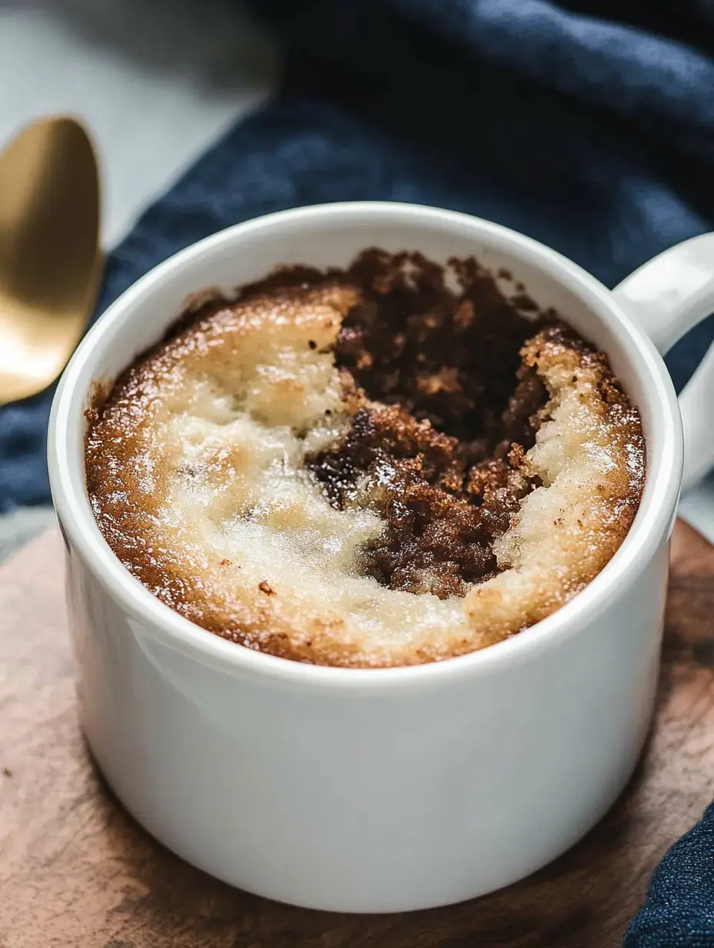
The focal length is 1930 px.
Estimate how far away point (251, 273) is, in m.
0.312
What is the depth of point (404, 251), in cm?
31.3
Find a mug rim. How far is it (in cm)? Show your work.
Pixel: (398, 675)
Edge pixels: (52, 495), (682, 448)
Span in the image = √((682 − 52)² + (495 − 448)²) = 632 px
Physical span ≈ 8.8 cm
Distance from the camera = focal length × physical span ÷ span in the image = 1930 × 8.8 ÷ 632 = 26.9 cm
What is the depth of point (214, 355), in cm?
30.3
